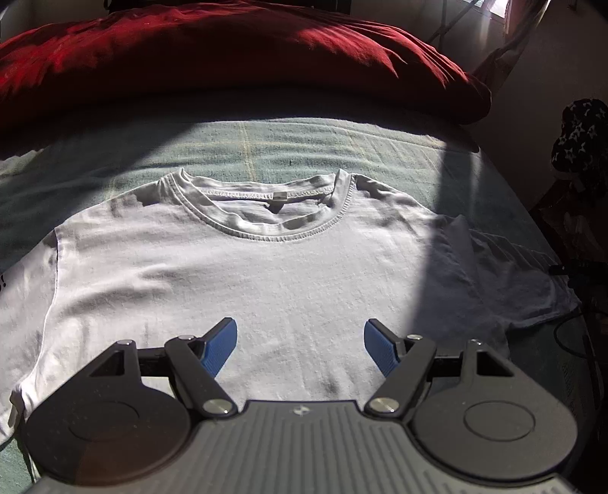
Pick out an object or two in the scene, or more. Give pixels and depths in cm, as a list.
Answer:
- green plaid blanket [304, 148]: 35.0 cm
- white t-shirt [273, 281]: 23.0 cm

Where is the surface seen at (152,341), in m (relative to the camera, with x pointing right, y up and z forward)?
(-0.106, -0.061, 0.178)

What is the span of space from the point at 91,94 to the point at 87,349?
401 millimetres

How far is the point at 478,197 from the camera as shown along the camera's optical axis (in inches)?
16.44

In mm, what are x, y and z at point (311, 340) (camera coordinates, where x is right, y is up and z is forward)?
(8, -63, 208)

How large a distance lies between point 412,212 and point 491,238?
14.6 cm

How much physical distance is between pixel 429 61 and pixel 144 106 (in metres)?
0.617

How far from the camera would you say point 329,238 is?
0.269 meters

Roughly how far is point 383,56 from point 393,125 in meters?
0.163

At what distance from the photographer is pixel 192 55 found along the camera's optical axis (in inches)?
13.36

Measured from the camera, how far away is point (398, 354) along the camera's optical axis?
0.098 meters

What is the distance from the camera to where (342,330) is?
0.218m

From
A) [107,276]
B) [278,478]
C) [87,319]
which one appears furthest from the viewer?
[107,276]

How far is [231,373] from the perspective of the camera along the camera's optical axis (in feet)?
0.593

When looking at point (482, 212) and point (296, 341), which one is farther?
point (482, 212)

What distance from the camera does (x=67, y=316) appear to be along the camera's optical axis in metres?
0.163

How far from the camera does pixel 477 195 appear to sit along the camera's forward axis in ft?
1.375
